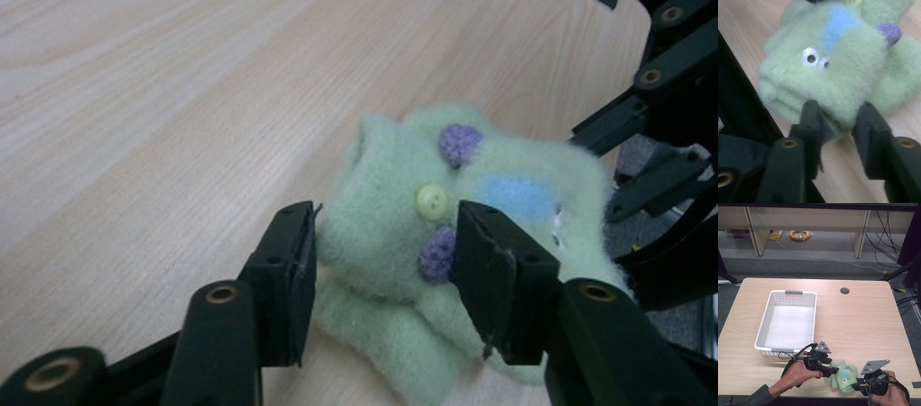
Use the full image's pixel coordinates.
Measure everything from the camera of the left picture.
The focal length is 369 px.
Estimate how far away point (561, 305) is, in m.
0.07
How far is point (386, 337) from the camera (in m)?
0.10
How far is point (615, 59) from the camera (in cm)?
26.2
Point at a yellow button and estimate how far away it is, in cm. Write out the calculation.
Location: (432, 201)
Opposite edges: (431, 185), (431, 220)
Apparent size = 220 - 185 = 35 px
Physical size: about 1.1 cm
Distance = focal length * physical size / apparent size = 369 * 1.1 / 35 = 11.6 cm
